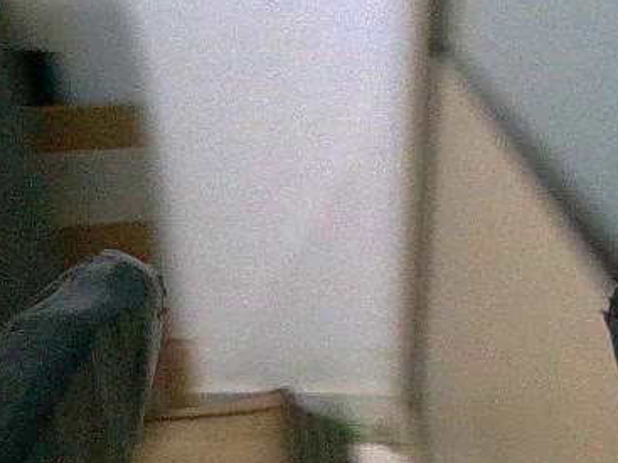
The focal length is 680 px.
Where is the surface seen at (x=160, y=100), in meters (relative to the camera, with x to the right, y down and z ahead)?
(-0.205, -0.181, 0.965)

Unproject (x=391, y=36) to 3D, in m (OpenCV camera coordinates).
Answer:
(0.111, -0.260, 0.919)

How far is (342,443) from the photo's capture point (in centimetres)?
109.7

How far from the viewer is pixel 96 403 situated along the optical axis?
0.07m

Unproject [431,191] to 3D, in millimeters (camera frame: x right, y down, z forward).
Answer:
(165, -54, 914)

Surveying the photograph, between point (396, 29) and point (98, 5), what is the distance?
39.3 centimetres

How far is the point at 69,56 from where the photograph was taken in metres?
0.95

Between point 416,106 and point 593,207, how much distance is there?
57.9 cm

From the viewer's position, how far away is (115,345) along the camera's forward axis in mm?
77

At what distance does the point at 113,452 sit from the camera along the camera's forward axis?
0.08 meters

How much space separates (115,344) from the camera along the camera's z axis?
0.08 m

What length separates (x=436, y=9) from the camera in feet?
2.79

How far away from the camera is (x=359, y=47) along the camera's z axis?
0.93 m

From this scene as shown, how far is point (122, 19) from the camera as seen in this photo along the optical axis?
0.93 m
